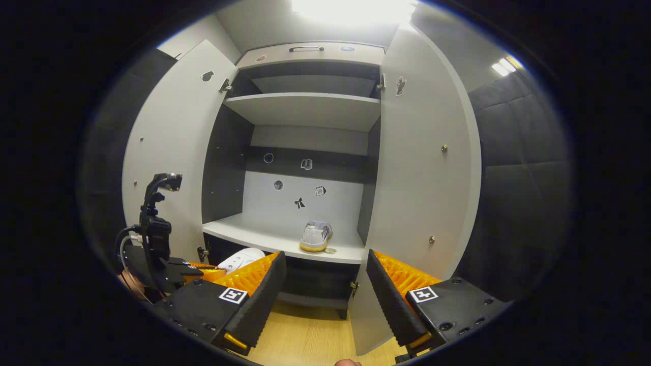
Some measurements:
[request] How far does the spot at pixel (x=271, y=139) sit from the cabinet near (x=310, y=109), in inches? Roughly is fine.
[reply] 10 inches
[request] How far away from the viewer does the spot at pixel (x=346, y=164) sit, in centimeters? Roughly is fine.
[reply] 62 centimeters
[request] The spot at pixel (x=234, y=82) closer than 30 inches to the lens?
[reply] yes
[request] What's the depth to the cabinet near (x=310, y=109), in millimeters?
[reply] 464 millimeters
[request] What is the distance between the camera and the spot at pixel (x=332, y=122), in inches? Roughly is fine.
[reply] 22 inches
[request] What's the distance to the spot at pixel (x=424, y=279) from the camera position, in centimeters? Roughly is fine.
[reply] 8 centimeters
